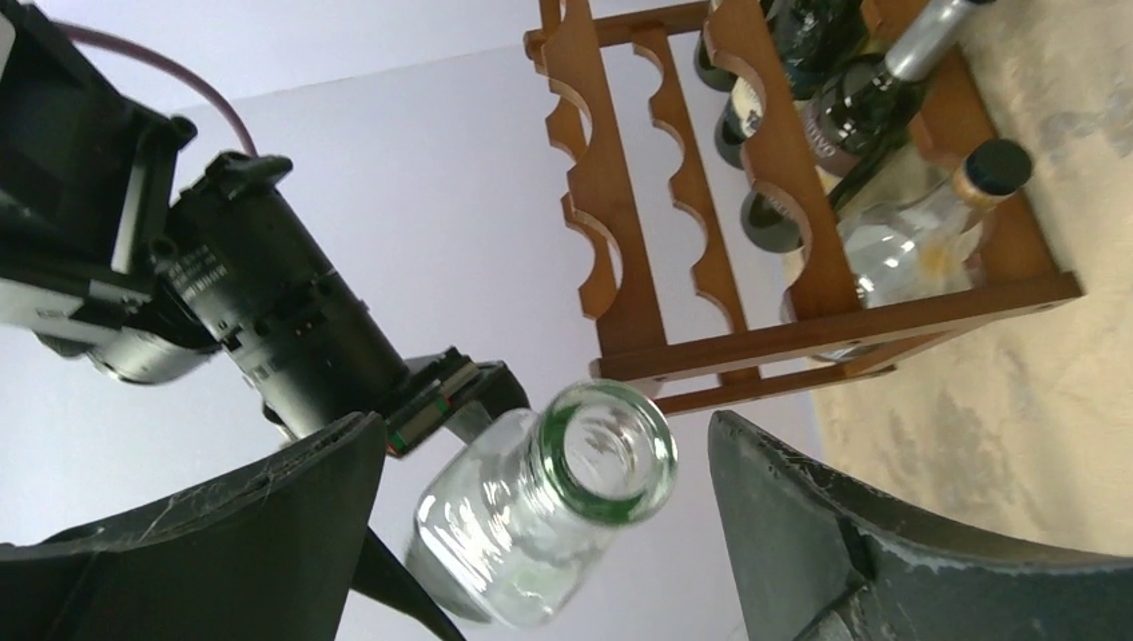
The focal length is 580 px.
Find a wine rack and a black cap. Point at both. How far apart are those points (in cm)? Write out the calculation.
Wine rack: at (1028, 286), depth ≈ 31.0 cm
Black cap: at (997, 166), depth ≈ 28.4 cm
Offset in the image plane ≈ 6.9 cm
Depth offset = 31.0 − 28.4 = 2.6 cm
Total distance = √(offset in the image plane² + depth offset²) = √(6.9² + 2.6²) = 7.4 cm
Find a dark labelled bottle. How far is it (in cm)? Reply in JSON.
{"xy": [819, 27], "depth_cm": 41.7}
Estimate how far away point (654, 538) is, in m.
0.70
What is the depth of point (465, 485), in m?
0.16
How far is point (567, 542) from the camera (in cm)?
12.9
